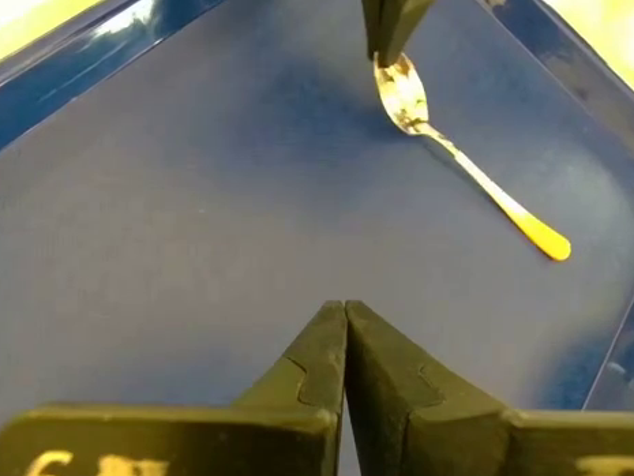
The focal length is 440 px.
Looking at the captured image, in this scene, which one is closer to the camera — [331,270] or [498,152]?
[331,270]

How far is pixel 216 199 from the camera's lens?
21.4 cm

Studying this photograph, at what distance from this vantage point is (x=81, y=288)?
0.18 metres

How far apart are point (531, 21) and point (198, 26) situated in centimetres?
22.5

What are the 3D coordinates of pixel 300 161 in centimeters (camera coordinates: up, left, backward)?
(4.0, 0.9, -23.5)

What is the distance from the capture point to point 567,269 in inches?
10.78

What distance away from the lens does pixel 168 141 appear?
21.3 centimetres

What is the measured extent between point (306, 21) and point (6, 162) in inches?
7.04

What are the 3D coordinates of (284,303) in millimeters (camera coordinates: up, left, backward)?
(-31, 16, -211)

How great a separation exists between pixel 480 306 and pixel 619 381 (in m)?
0.09

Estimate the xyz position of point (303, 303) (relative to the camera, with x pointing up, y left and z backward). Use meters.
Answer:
(-0.032, 0.007, -0.214)

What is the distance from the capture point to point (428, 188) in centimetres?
25.7

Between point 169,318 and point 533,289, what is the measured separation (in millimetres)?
204

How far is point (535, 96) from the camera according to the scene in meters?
0.31

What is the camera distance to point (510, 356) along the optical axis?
0.24 metres

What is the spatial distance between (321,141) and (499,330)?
14.3 cm

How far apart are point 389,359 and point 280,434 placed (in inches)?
1.66

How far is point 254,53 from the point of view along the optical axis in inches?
9.63

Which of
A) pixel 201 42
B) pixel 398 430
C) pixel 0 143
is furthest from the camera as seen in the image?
pixel 201 42

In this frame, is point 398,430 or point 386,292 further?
point 386,292

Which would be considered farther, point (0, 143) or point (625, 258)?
point (625, 258)

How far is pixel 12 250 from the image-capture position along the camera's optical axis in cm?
17.8

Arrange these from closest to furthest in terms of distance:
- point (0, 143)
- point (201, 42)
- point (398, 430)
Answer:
point (398, 430) < point (0, 143) < point (201, 42)
